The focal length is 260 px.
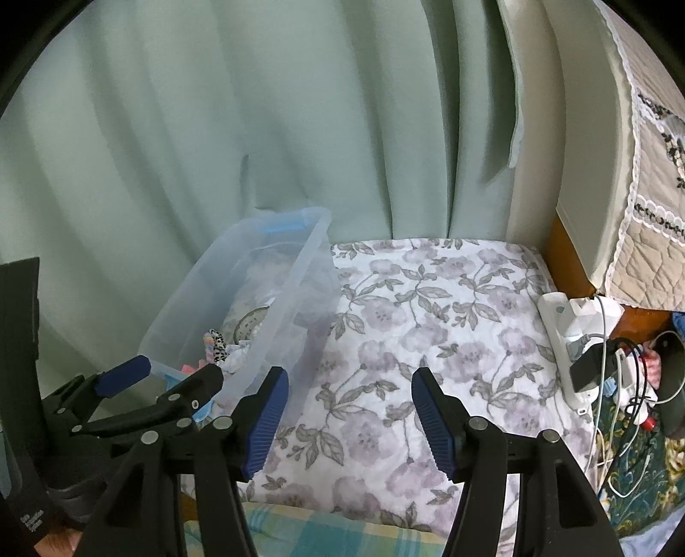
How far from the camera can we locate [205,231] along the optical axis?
19.77 inches

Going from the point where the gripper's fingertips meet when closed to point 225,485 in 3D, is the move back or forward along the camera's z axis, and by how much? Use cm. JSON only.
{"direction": "back", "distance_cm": 7.9}

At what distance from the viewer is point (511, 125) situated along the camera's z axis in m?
0.277

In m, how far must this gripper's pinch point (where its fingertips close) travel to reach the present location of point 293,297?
0.154

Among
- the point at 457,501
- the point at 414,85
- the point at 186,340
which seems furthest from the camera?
the point at 186,340

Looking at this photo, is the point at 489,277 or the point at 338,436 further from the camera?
the point at 489,277

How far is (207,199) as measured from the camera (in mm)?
444

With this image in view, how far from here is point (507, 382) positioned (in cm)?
29.1

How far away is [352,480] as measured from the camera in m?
0.260

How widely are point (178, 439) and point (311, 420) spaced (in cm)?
28.4

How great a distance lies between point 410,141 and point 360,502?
0.492 meters

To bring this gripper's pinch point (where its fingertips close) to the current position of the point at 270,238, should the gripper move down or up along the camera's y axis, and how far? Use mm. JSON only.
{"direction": "up", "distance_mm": 147}

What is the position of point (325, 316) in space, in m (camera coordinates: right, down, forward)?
(-0.033, 0.024, 0.403)

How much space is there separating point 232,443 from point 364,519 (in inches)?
10.20

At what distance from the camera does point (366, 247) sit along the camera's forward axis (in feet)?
1.789

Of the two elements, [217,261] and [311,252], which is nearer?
[311,252]

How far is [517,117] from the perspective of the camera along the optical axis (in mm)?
226

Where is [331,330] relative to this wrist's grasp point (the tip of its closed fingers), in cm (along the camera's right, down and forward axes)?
(-2.5, 1.2, 29.8)

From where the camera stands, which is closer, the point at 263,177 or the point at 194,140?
the point at 194,140

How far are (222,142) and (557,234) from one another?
64.4 centimetres

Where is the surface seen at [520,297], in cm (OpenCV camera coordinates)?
(29.0, -0.6, 37.2)

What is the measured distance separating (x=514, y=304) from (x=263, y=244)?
1.459 ft

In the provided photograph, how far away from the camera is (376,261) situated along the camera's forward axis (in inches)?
20.29

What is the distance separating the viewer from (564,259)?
0.333 metres

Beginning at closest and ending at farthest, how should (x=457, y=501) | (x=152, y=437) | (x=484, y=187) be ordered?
(x=152, y=437), (x=457, y=501), (x=484, y=187)

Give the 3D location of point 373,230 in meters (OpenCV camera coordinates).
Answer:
(0.056, -0.145, 0.528)

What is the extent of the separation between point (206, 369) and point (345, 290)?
0.358 m
